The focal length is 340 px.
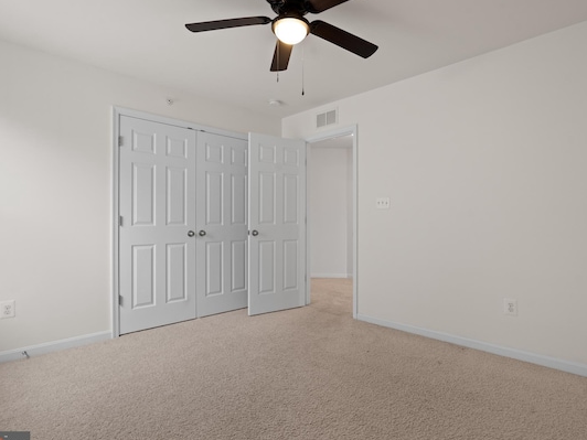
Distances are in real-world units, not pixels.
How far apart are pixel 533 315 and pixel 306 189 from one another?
2778 millimetres

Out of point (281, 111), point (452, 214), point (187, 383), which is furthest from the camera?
point (281, 111)

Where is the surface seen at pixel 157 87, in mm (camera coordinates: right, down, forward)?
(-1405, -1371, 3546)

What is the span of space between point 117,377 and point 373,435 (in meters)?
1.78

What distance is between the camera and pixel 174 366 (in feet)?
8.36

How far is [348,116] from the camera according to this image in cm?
383

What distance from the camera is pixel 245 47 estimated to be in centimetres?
273

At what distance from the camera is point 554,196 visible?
242 cm

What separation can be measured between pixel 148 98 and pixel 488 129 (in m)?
3.23

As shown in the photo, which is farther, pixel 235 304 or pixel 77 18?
pixel 235 304

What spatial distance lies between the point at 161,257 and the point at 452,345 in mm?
2925

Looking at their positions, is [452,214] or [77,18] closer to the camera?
[77,18]

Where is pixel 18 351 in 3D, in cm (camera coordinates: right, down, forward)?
(-218, 104, 276)

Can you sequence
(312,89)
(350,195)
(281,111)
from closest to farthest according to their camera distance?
(312,89), (281,111), (350,195)

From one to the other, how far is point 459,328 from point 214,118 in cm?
340

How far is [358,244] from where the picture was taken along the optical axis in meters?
3.72

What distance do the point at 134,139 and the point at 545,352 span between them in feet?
13.2

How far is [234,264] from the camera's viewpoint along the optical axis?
414 centimetres

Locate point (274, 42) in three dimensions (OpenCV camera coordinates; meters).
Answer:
(-0.15, -1.40, 2.66)

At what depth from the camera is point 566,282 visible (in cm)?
237

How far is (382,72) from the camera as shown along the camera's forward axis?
10.3 feet

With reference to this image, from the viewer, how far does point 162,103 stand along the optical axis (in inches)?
141

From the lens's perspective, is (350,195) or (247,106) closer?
(247,106)
